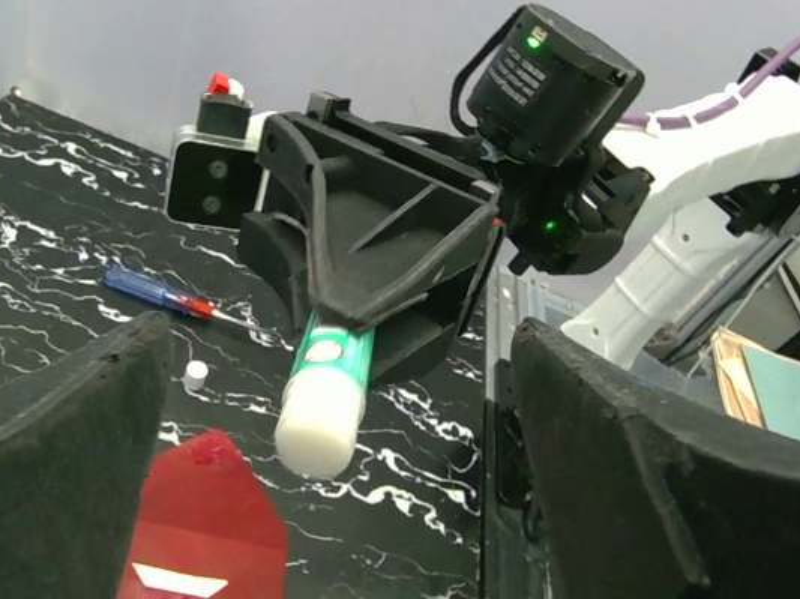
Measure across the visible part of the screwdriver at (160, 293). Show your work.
Physical size ≈ 16.6 cm
Edge pixels: (107, 273), (254, 329)
Apparent size = √((254 - 107)² + (329 - 273)²) = 157 px
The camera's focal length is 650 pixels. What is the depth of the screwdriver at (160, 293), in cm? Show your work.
Depth = focal length × physical size / apparent size = 650 × 16.6 / 157 = 68.7 cm
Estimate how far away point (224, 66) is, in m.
0.835
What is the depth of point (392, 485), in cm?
62.1
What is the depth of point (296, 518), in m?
0.561
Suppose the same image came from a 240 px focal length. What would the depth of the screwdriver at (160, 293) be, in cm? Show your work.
Depth = focal length × physical size / apparent size = 240 × 16.6 / 157 = 25.4 cm
